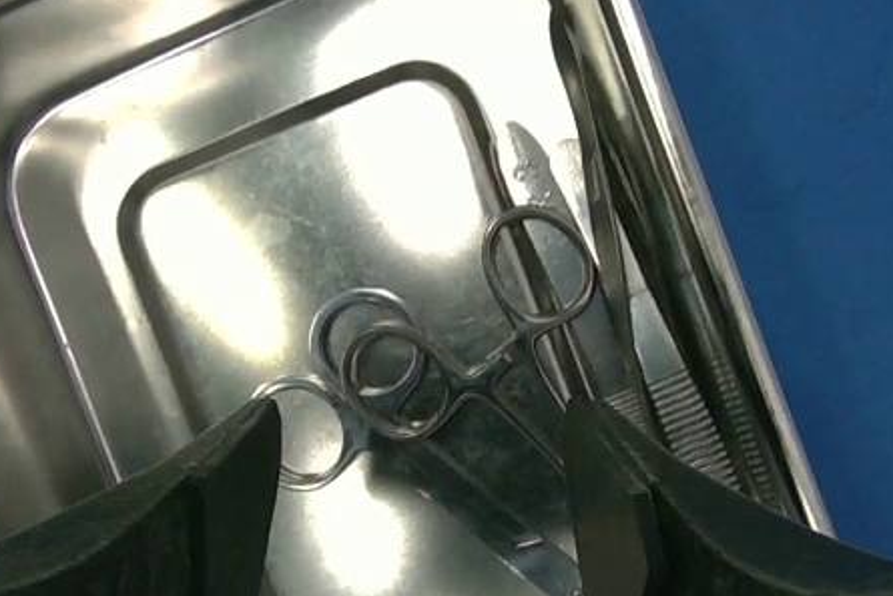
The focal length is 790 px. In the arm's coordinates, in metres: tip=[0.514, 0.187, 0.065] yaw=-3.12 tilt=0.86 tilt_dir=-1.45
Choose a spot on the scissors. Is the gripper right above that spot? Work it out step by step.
Scissors: pixel (464, 384)
Spot straight below the gripper: (442, 389)
Error right in the image ≈ 0.005 m
Error up in the image ≈ 0.002 m
Image right, in the arm's axes = (cos(yaw), sin(yaw)) = (cos(-3.12), sin(-3.12)) = (-1.000, -0.022)
Image up, in the arm's axes = (-sin(yaw), cos(yaw)) = (0.022, -1.000)
Move = error right × image right + error up × image up = 0.005 × (-1.000, -0.022) + 0.002 × (0.022, -1.000) = (-0.005, -0.002) m
Target = tip + move = (0.514, 0.187) + (-0.005, -0.002) = (0.509, 0.185) m
Distance to move = √((-0.005)² + (-0.002)²) = 0.005 m
Lined up (within 0.02 m)? 0.005 < 0.02, so yes
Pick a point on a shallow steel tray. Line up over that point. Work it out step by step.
Shallow steel tray: pixel (103, 167)
Spot straight below the gripper: (442, 389)
Error right in the image ≈ -0.084 m
Error up in the image ≈ 0.054 m
Image right, in the arm's axes = (cos(yaw), sin(yaw)) = (cos(-3.12), sin(-3.12)) = (-1.000, -0.022)
Image up, in the arm's axes = (-sin(yaw), cos(yaw)) = (0.022, -1.000)
Move = error right × image right + error up × image up = -0.084 × (-1.000, -0.022) + 0.054 × (0.022, -1.000) = (0.085, -0.052) m
Target = tip + move = (0.514, 0.187) + (0.085, -0.052) = (0.599, 0.135) m
Distance to move = √(0.085² + (-0.052)²) = 0.100 m
Already lined up (within 0.02 m)? 0.100 ≥ 0.02, so no
